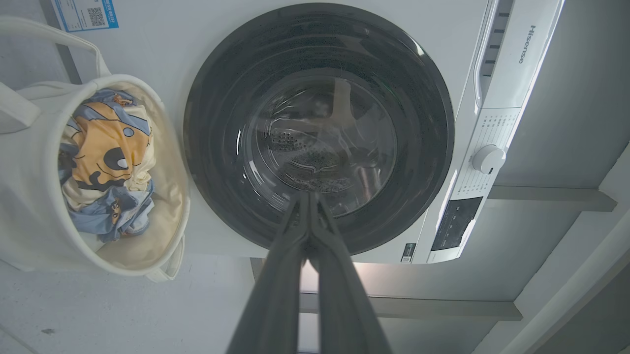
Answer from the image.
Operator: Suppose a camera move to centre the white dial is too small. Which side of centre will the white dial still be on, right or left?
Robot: Right.
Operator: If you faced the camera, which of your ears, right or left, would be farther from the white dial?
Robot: Right.
